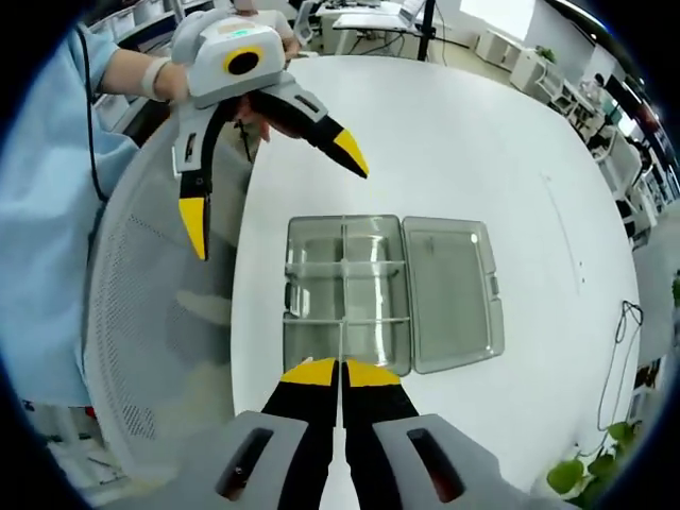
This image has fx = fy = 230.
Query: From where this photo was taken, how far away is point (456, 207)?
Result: Estimated at 27.9 centimeters.
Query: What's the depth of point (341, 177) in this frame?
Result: Roughly 29.7 centimeters.
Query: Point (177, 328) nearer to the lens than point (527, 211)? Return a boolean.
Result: True
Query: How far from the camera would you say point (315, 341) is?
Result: 22.7 centimeters from the camera.
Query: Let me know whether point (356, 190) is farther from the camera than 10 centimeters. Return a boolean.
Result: True
